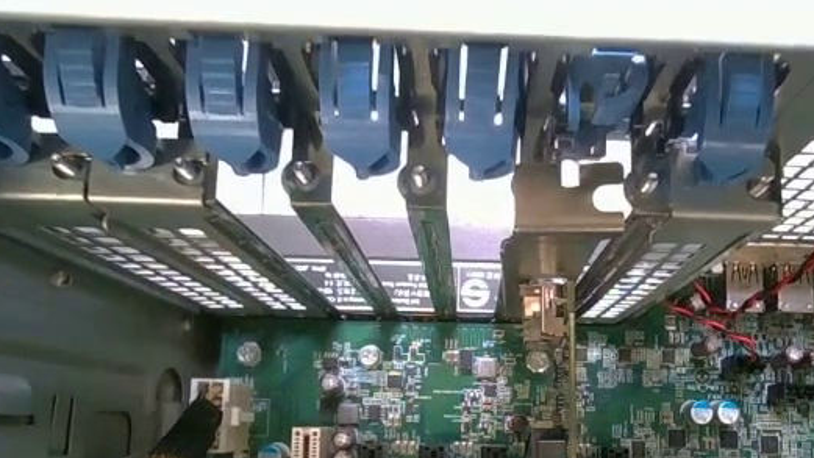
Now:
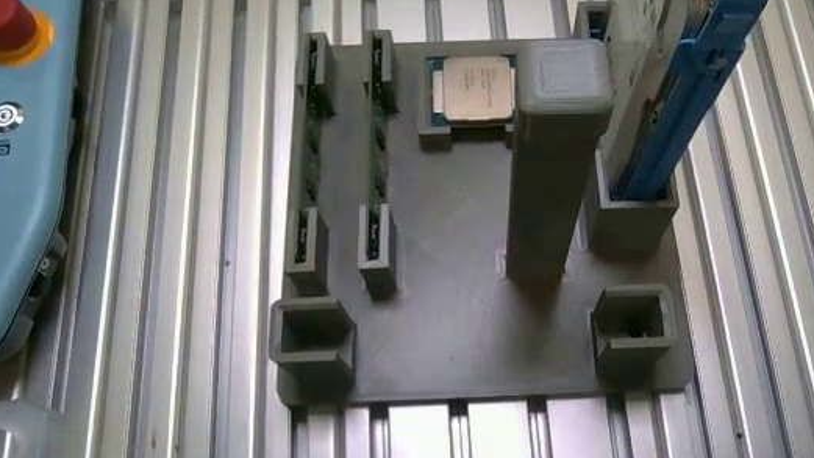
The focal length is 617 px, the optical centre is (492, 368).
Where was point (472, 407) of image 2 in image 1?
hidden
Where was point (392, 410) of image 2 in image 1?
hidden
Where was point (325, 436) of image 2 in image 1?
hidden
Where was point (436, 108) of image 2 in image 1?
out of view
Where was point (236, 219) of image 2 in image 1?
out of view
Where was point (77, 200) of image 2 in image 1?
out of view
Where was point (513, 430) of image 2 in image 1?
hidden
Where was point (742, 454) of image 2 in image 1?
hidden
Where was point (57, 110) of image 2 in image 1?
out of view
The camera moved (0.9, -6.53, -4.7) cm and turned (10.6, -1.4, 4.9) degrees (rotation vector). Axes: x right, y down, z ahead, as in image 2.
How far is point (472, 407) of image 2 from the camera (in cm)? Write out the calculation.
Match in image 1: hidden, so can't triangulate
Depth by eye ≈ 30.6 cm
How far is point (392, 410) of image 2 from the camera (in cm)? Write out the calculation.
Match in image 1: hidden, so can't triangulate
Depth by eye ≈ 30.5 cm
